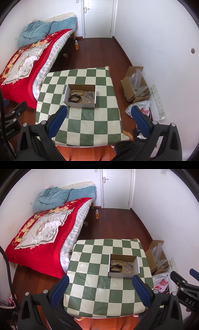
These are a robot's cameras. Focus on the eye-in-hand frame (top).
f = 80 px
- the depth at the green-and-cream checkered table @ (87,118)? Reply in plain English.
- Close to 0.410 metres.
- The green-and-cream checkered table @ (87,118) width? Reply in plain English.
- Probably around 0.076 metres.
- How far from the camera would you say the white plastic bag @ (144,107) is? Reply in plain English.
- I'd say 0.657 metres.
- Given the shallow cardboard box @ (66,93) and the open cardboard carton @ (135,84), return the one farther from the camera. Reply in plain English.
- It's the open cardboard carton.
